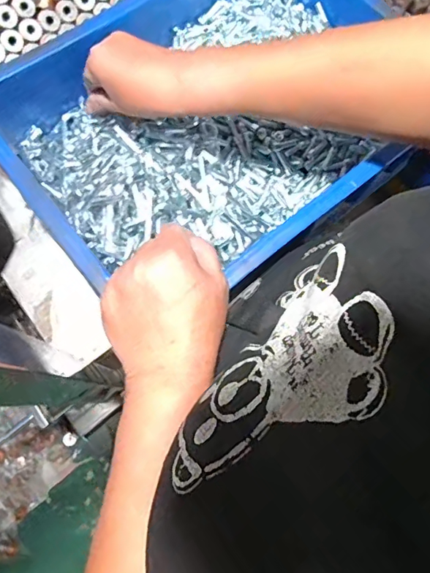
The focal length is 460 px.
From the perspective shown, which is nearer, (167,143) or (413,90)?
(413,90)

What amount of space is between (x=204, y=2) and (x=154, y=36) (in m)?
0.07

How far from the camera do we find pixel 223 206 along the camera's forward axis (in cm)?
45.8

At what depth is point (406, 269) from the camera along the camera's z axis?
8.26 inches

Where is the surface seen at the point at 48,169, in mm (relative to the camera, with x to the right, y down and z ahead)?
(-172, -122, 458)

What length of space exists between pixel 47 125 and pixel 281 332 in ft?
1.24

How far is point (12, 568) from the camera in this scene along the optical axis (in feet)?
4.06

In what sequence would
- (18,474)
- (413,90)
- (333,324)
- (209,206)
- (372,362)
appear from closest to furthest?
(372,362) < (333,324) < (413,90) < (209,206) < (18,474)

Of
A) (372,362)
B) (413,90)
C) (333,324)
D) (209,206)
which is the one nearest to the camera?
(372,362)

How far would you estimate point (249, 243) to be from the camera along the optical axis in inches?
18.12

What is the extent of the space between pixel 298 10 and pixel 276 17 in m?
0.03

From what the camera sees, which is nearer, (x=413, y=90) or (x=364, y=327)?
(x=364, y=327)

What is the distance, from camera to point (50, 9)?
18.65 inches

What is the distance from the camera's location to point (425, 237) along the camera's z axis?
0.21 meters

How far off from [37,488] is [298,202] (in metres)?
1.12

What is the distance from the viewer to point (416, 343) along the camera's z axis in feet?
0.63

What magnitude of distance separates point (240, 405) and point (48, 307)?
33.3cm

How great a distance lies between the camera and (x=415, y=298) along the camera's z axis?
0.20m

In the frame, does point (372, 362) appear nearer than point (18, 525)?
Yes

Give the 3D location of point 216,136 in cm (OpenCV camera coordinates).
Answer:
(0.2, -16.2, 47.8)

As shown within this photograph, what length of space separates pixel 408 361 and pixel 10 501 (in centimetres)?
129.3

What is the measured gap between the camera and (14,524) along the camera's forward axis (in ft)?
3.98

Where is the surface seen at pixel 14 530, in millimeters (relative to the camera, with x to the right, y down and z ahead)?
(-510, 616, 1215)
